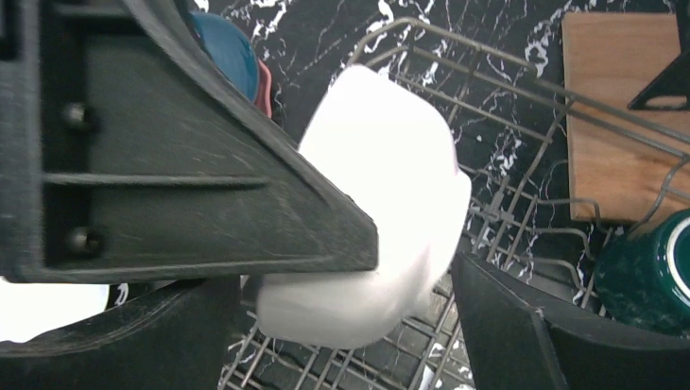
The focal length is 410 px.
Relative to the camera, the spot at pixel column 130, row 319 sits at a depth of 8.6 cm.
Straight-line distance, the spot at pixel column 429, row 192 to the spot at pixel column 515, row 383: 5.5 cm.
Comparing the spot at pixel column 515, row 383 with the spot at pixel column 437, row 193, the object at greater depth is the spot at pixel column 437, row 193.
